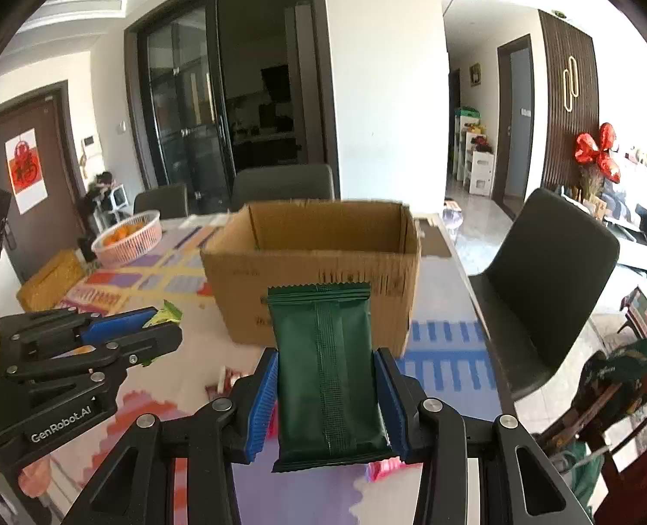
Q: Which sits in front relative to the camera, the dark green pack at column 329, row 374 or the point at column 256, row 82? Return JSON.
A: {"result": "dark green pack at column 329, row 374"}
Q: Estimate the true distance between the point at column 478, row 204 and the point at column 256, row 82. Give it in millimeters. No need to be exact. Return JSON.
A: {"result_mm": 3386}
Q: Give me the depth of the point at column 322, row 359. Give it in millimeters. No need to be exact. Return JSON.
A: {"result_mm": 111}
